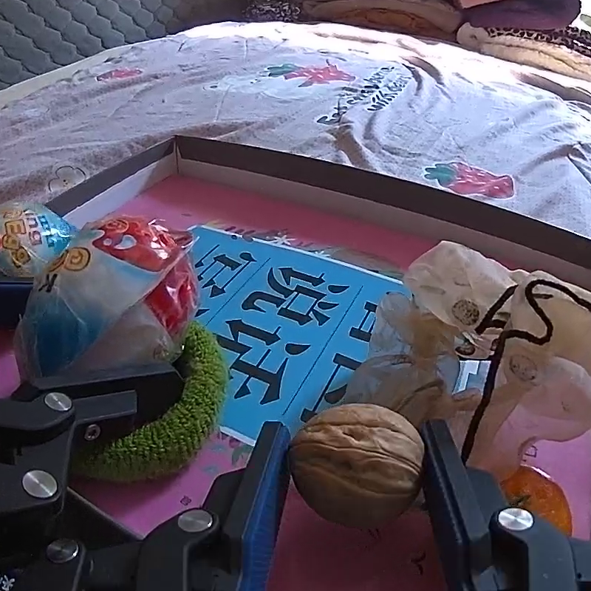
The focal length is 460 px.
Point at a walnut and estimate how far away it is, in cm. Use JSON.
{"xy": [354, 459], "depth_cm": 9.9}
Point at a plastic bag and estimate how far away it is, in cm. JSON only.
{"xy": [117, 298], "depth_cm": 11.0}
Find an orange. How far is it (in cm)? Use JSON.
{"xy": [531, 489], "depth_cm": 10.9}
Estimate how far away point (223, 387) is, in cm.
14.5
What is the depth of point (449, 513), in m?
0.082
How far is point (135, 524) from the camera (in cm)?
11.7
